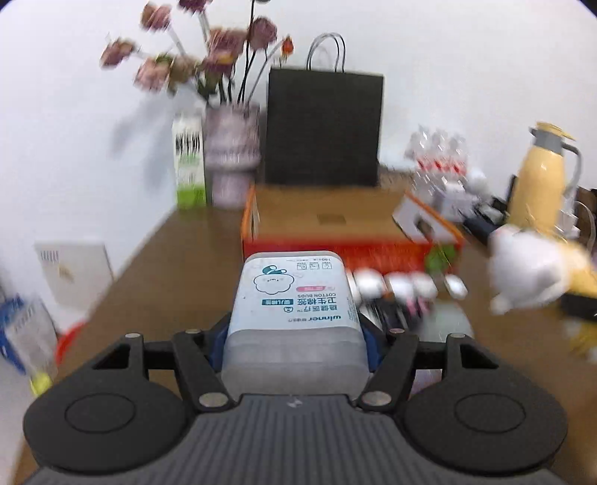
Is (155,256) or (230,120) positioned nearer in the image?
(155,256)

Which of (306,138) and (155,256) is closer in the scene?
(155,256)

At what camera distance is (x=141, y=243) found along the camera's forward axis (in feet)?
2.617

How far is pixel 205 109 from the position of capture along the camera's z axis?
21.51 inches

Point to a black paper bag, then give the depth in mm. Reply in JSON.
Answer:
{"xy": [324, 126], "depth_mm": 562}

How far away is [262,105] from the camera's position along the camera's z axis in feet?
2.004

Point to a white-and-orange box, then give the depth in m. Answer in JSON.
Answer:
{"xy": [425, 220], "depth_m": 0.472}

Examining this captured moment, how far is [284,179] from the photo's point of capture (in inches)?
24.17

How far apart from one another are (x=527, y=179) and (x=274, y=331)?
0.681 m

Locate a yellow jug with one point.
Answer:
(540, 175)

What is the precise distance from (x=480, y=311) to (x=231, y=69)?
58.8cm

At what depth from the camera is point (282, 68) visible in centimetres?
50.6

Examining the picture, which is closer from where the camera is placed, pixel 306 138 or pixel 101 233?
pixel 306 138

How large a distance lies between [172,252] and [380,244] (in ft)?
1.105

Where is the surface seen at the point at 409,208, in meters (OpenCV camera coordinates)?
(0.231, -0.085, 0.534)

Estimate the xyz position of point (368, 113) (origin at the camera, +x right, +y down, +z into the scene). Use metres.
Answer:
(0.157, -0.297, 0.543)

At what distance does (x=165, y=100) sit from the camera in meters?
0.606

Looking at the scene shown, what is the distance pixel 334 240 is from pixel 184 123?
1.518 feet

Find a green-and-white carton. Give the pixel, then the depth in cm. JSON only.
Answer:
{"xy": [188, 160], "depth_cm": 59.5}

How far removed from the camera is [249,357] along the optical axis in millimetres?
101

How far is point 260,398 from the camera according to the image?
0.060 meters

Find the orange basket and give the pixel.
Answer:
(335, 247)
